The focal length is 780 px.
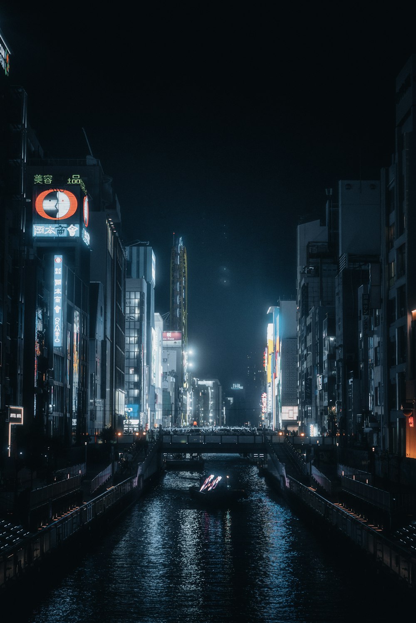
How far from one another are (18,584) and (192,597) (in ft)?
26.2

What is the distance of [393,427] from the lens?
7181 cm

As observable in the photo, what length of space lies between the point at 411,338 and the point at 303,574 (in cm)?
3084

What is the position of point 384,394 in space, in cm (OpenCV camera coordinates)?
(1695, 800, 7462)

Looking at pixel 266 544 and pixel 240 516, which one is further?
pixel 240 516

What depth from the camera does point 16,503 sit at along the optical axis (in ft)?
123

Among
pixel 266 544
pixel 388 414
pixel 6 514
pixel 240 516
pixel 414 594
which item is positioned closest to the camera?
pixel 414 594

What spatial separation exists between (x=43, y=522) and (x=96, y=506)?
5.81 m

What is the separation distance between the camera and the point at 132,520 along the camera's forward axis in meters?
55.6

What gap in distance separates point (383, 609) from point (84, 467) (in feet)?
132

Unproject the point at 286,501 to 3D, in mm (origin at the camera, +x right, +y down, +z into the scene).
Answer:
(6958, 16995, 69188)

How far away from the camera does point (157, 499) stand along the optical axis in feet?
234

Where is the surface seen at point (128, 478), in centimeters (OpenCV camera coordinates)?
(-707, 1488, 6919)

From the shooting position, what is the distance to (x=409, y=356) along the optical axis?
63.1 m

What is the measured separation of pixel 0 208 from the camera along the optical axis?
79.0m

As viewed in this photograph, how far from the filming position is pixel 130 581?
1359 inches

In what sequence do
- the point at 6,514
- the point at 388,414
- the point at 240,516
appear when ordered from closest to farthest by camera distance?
1. the point at 6,514
2. the point at 240,516
3. the point at 388,414

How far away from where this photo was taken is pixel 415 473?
5328 cm

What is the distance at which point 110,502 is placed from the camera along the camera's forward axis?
50500mm

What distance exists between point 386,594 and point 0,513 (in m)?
18.8

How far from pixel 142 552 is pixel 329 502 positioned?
10.7m

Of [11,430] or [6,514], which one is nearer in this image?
[6,514]
